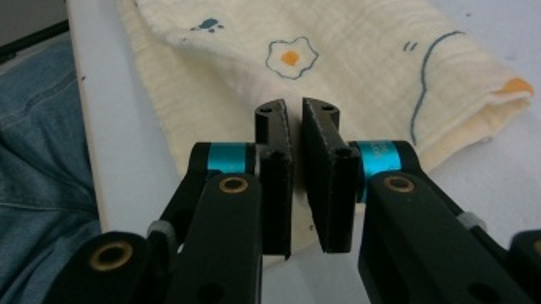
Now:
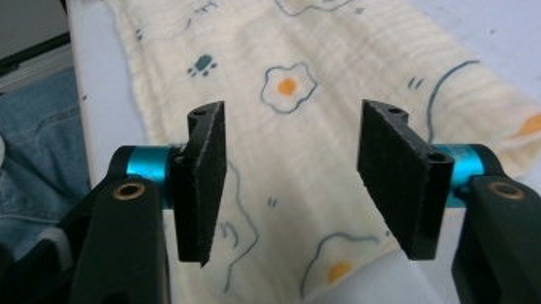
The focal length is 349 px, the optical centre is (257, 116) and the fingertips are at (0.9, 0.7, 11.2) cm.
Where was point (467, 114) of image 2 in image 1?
[458, 72]
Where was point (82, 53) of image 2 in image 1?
[80, 36]
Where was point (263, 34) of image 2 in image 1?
[263, 12]
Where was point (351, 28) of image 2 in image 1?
[347, 1]
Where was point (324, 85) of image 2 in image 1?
[324, 55]
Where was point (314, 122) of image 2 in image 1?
[317, 87]
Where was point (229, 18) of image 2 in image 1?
out of view
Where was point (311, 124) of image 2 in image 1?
[314, 89]
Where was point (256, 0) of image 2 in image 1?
out of view
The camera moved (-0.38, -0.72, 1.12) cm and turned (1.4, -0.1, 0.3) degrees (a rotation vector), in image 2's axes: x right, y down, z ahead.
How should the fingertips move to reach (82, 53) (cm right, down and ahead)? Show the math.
Same point in image 1: (80, 36)
Lens distortion: small
With the camera's turn undone = (80, 36) rotated by (-1.4, 0.1, -0.3) degrees = (81, 46)
Disparity in y = 46 − 53 = -7 px, too small to triangulate
Depth ≈ 23.0 cm
Right of the camera = (x − centre x) × depth / focal length = (82 − 257) × 23.0 / 349 = -11.5 cm
Down from the camera = (y − centre y) × depth / focal length = (53 − 116) × 23.0 / 349 = -4.2 cm
Offset = (right, down, depth) − fingertips = (-11.5, -4.2, 23.0) − (0.9, 0.7, 11.2) = (-12.4, -4.9, 11.8) cm
If I closed now, would that point be between the fingertips? no
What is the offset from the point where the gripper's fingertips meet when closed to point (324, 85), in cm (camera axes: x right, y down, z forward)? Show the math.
Same point in image 1: (324, 55)
Lens distortion: too large to triangulate
Depth ≈ 16.6 cm
Right of the camera = (x − centre x) × depth / focal length = (324 − 257) × 16.6 / 349 = 3.2 cm
Down from the camera = (y − centre y) × depth / focal length = (85 − 116) × 16.6 / 349 = -1.5 cm
Offset = (right, down, depth) − fingertips = (3.2, -1.5, 16.6) − (0.9, 0.7, 11.2) = (2.3, -2.2, 5.4) cm
If I closed now, would that point be between the fingertips? no
